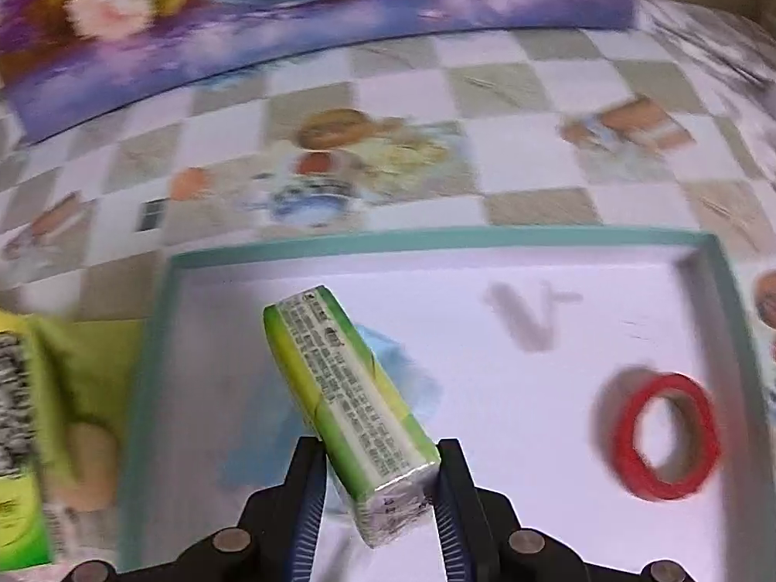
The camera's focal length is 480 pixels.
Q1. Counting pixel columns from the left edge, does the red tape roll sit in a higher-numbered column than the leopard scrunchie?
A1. yes

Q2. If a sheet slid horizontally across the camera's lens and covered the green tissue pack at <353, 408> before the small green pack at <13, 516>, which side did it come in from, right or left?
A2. right

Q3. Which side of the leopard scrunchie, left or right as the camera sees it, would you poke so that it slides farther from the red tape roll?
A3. right

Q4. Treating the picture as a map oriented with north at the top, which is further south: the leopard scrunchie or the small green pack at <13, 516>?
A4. the small green pack

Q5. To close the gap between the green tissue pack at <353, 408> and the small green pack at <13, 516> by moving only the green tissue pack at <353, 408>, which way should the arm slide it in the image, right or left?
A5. left

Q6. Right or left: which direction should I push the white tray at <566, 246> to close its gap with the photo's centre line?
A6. left

